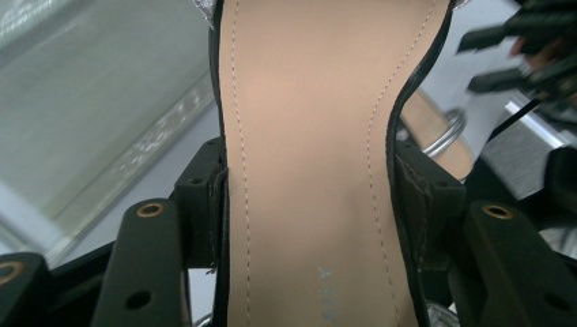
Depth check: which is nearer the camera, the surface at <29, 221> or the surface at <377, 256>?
The surface at <377, 256>
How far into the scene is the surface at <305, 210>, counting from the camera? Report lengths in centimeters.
7.3 centimeters
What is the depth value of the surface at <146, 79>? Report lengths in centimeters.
30.1 centimeters
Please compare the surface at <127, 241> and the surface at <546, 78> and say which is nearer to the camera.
The surface at <127, 241>
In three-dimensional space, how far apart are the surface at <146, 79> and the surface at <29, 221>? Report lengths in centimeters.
16.3 centimeters
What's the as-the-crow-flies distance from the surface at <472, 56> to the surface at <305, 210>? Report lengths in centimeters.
44.3 centimeters
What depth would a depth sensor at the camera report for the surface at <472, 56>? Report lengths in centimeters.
40.4 centimeters
